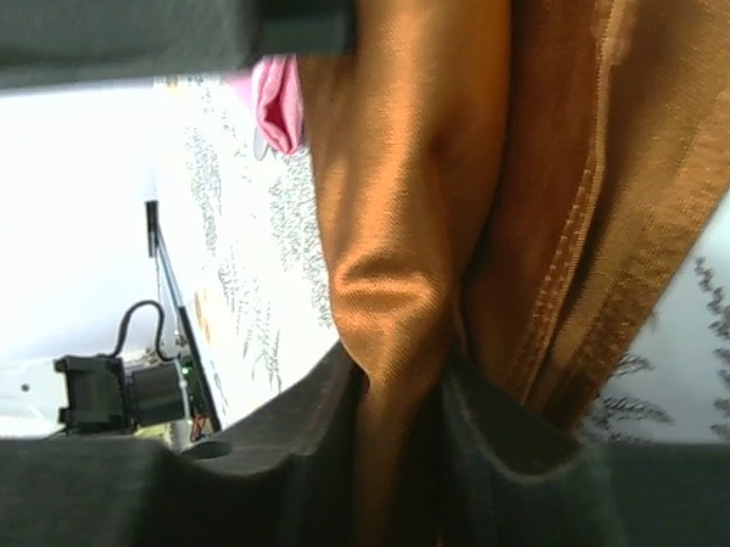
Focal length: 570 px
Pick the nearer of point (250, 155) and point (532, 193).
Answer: point (532, 193)
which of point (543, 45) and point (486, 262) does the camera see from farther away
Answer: point (486, 262)
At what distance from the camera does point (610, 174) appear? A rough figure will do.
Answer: 10cm
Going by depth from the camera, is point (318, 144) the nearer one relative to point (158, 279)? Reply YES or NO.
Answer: YES
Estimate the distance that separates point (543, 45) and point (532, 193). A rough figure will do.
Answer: 3cm
